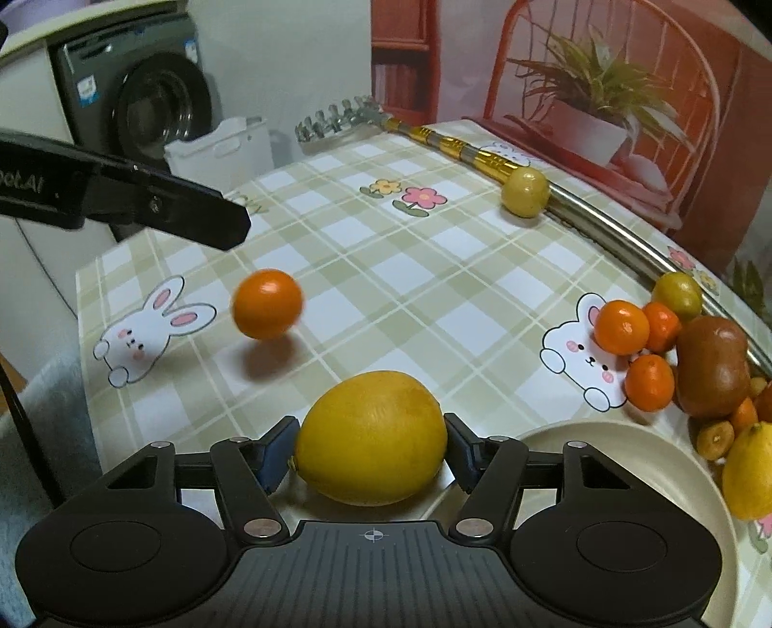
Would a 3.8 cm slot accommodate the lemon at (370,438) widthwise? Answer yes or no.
no
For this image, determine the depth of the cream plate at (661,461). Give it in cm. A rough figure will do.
14 cm
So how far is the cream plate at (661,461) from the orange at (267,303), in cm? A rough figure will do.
23 cm
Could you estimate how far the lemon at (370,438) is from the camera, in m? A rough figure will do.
0.12 m
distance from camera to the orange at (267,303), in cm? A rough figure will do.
17 cm
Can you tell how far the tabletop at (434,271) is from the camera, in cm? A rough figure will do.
28 cm
